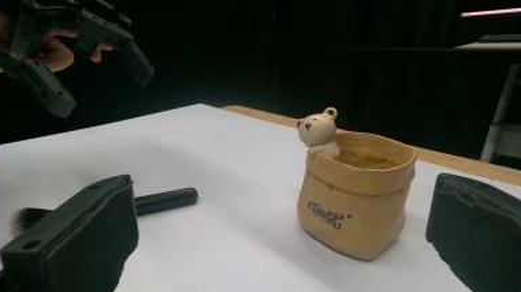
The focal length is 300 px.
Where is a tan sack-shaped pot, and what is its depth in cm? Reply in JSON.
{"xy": [356, 183], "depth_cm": 19.8}
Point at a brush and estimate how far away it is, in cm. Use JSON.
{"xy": [155, 202], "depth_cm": 29.3}
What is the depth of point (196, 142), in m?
0.485
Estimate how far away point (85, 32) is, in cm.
27.8
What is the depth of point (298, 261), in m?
0.227
